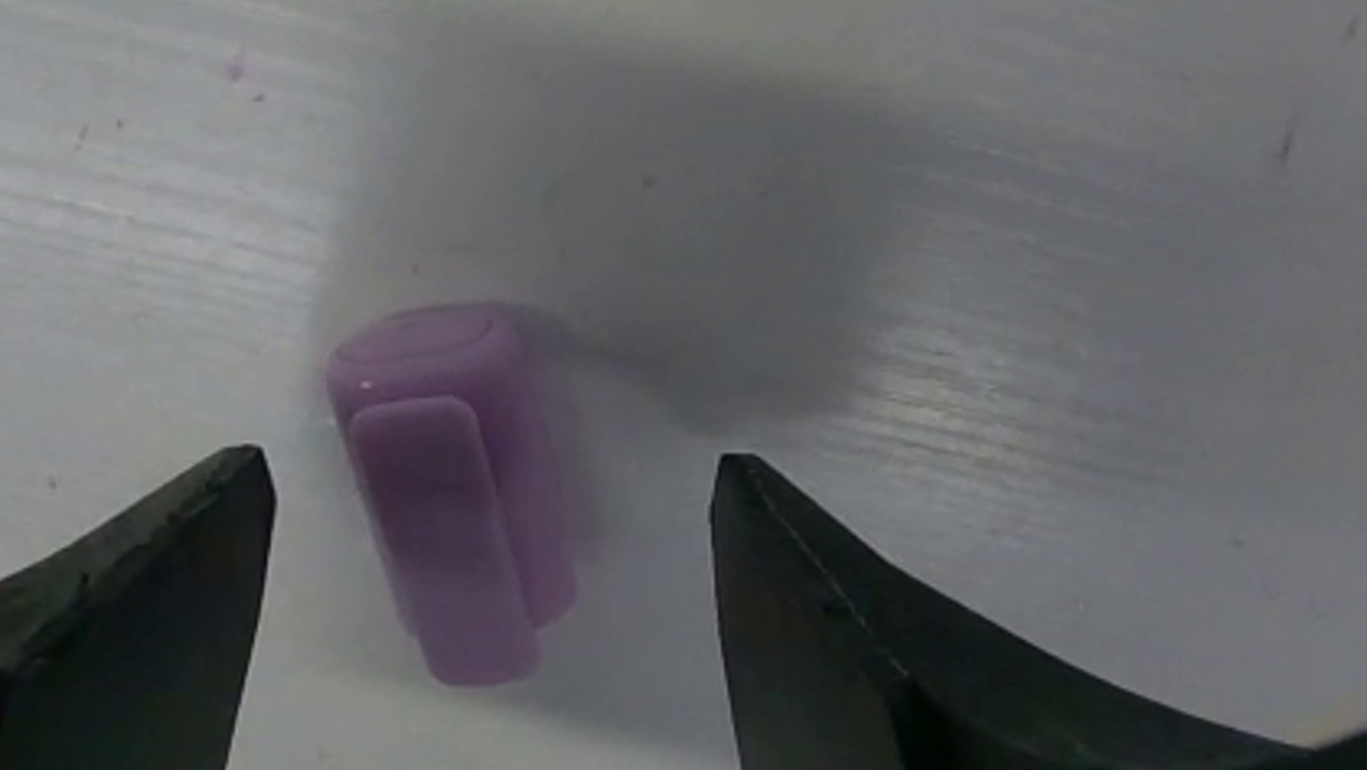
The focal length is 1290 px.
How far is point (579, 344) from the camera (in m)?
0.154
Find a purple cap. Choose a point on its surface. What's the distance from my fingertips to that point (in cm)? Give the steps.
Where the fingertips would meet: at (483, 482), depth ≈ 14.9 cm
Purple cap: at (435, 406), depth ≈ 14.3 cm
Forward = object depth - fingertip depth = 14.3 - 14.9 = -0.6 cm
Right of the fingertips ≈ -0.5 cm
Down from the fingertips ≈ -0.9 cm
Straight-line distance = √(forward² + right² + down²) = √((-0.6)² + (-0.5)² + (-0.9)²) = 1.2 cm
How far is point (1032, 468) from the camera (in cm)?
15.5
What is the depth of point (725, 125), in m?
0.141
